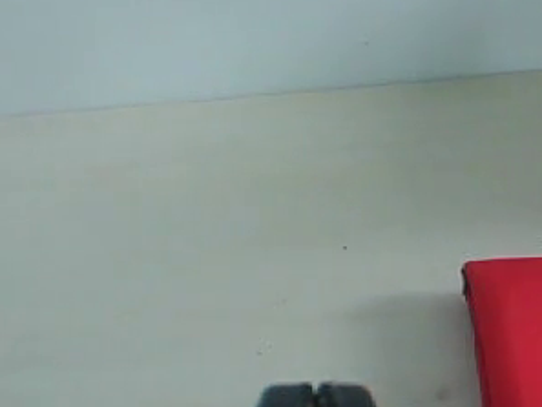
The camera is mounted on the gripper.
How far does the camera sit from point x=493, y=354? Measure in millimeters. Number only. 375
How far does the camera sit from point x=130, y=356? Measure in millimeters. Number only. 447
How far does the camera sit from point x=424, y=311? Measure in millimeters. Number only. 442
How far does the camera sit from point x=19, y=166? Measure in millimeters. Number only. 649
How far does the camera sit from point x=347, y=42? Measure in millimeters. Number only. 667
